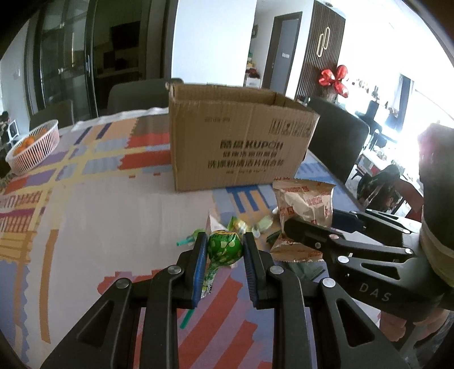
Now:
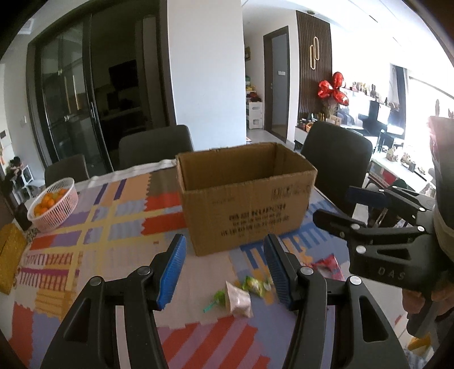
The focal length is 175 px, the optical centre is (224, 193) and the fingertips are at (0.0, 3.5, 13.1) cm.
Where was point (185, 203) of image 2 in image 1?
[175, 116]
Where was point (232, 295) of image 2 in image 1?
[215, 230]
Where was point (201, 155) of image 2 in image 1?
[196, 88]
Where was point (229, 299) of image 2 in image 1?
[211, 233]
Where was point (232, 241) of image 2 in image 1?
[219, 178]
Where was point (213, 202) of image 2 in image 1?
[206, 119]
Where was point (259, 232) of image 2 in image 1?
[249, 173]
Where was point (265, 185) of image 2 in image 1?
[265, 111]
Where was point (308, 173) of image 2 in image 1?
[310, 115]
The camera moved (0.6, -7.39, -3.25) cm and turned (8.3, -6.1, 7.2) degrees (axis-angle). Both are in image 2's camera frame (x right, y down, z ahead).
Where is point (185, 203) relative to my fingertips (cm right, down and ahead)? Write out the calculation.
In image 1: (175, 116)
Lens distortion: too large to triangulate
Depth ~ 23.9 cm
Right of the camera ~ -5.4 cm
Down from the camera ~ 1.5 cm
From the fingertips = (right, down, depth) - fingertips = (-5.4, 1.5, 23.9) - (0.0, 3.5, 13.1) = (-5.4, -2.0, 10.8) cm
Would the fingertips close on that exact spot? no
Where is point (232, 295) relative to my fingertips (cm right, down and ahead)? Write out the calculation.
In image 1: (215, 230)
Lens distortion: too large to triangulate
Depth ~ 21.2 cm
Right of the camera ~ 1.0 cm
Down from the camera ~ 14.2 cm
From the fingertips = (right, down, depth) - fingertips = (1.0, 14.2, 21.2) - (0.0, 3.5, 13.1) = (1.0, 10.7, 8.1) cm
Would the fingertips close on that exact spot? no
